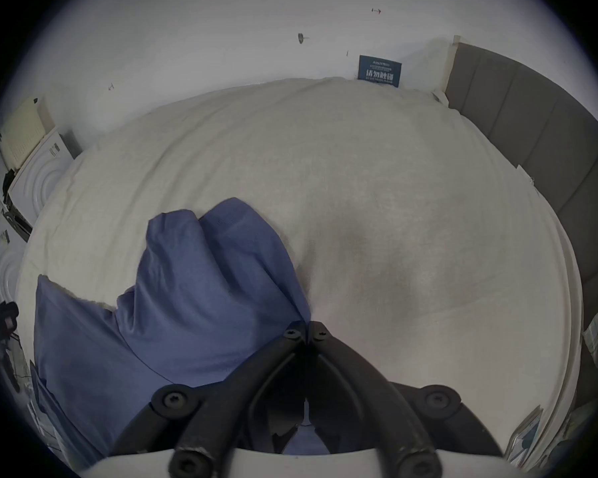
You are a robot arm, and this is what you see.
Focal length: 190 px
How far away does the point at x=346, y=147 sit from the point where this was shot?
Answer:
22.9cm.
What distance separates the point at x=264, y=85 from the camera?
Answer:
49.0cm.
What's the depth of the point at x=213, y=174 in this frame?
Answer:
21.4cm.
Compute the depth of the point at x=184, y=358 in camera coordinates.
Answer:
10.6cm.
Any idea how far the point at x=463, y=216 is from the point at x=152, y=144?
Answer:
56.3cm.
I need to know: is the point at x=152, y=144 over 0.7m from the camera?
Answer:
No.
